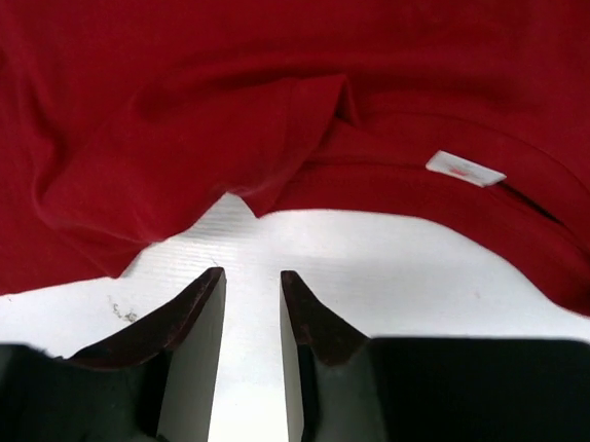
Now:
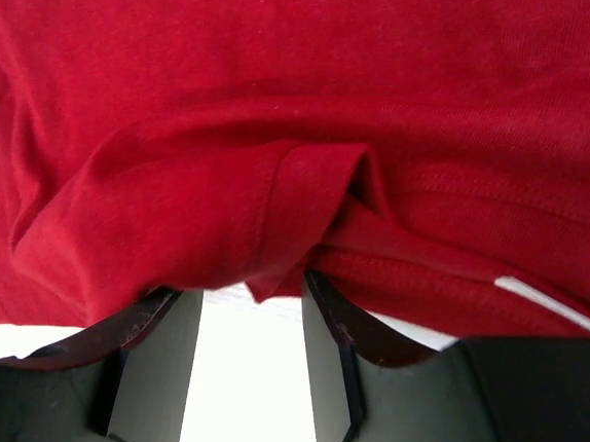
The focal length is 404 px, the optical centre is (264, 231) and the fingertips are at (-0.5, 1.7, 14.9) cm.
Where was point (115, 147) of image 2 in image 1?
[148, 96]
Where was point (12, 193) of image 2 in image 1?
[23, 157]
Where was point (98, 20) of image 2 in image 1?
out of view
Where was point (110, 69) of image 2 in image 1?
[115, 41]
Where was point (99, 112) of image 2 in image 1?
[105, 78]
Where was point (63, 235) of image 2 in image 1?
[122, 167]
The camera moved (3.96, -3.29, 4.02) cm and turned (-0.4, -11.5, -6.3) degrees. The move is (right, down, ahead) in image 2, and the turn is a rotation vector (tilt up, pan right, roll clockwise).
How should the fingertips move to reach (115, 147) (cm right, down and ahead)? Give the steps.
Same point in image 1: (148, 96)
Lens distortion: small
Corrected for the turn = (148, 96) rotated by (0.4, 11.5, 6.3) degrees = (247, 90)
Parallax in x = 247 - 115 = 132 px
Pixels from centre = 247 - 264 = -17 px
Depth = (focal length × move right - pixels from centre × move ahead) / parallax = (404 × 3.96 - (-17) × 4.02) / 132 = (1599.84 - (-68.34)) / 132 = 1668.18 / 132 = 12.6 cm
Right of the camera = (x - centre x) × depth / focal length = (115 - 264) × 12.6 / 404 = -4.6 cm
Down from the camera = (y - centre y) × depth / focal length = (147 - 231) × 12.6 / 404 = -2.6 cm
From the fingertips = (right, down, depth) - fingertips = (-4.6, -2.6, 12.6) - (-0.5, 1.7, 14.9) = (-4.1, -4.3, -2.3) cm
Between the fingers? no
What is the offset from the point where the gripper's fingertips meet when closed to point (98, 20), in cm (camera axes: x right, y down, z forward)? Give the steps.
Same point in image 1: out of view, so can't triangulate
Depth ≈ 15.3 cm
Right of the camera ≈ -6.4 cm
Down from the camera ≈ -8.1 cm
From the fingertips = (right, down, depth) - fingertips = (-6.4, -8.1, 15.3) - (-0.5, 1.7, 14.9) = (-5.9, -9.8, 0.4) cm
Between the fingers? no
